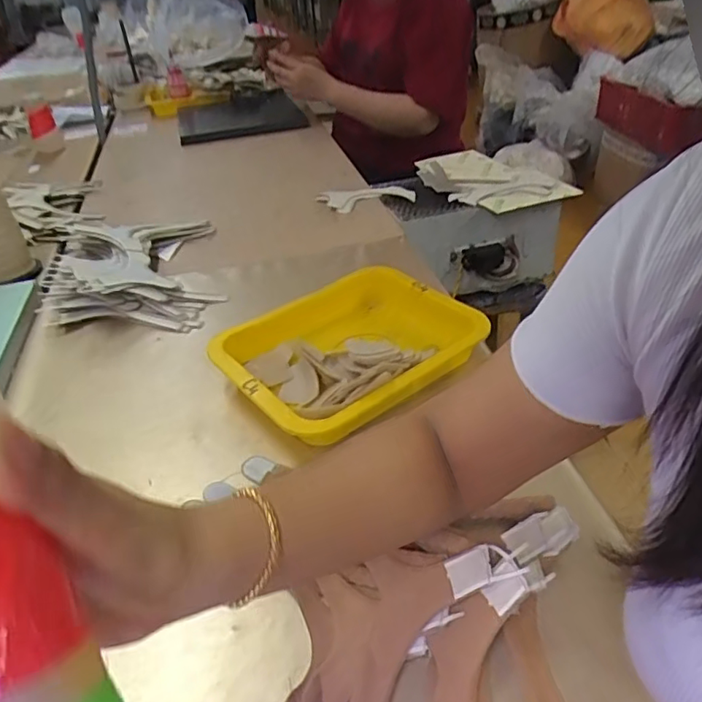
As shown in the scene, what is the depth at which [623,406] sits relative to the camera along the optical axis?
29.6cm

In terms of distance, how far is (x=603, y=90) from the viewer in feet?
8.20

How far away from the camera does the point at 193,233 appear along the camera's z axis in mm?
904

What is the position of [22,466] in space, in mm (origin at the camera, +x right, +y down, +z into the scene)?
(-90, 32, 158)

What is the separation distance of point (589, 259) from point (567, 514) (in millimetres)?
233

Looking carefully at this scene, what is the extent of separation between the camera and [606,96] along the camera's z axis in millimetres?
2477

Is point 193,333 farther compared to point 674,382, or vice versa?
point 193,333

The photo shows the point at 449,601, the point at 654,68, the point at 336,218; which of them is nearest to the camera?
the point at 449,601

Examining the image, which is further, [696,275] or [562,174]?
[562,174]

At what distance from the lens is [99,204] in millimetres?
1046

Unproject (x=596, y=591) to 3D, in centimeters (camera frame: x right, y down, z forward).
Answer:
(17.1, 16.7, 39.9)

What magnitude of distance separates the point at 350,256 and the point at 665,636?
2.215ft

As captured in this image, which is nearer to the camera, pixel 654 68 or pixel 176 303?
pixel 176 303

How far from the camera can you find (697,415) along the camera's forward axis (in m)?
0.22

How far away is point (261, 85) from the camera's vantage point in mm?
1589

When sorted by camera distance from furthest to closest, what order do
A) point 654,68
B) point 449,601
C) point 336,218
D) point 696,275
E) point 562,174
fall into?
1. point 562,174
2. point 654,68
3. point 336,218
4. point 449,601
5. point 696,275

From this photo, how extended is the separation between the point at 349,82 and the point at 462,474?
118.6 cm

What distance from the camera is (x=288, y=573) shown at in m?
0.30

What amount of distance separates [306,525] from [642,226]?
0.22 m

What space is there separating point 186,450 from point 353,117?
3.302 ft

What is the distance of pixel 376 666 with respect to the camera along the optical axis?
0.36 m

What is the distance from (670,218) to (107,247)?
0.76m

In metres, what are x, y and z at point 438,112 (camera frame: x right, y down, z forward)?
(0.205, -0.562, 1.347)
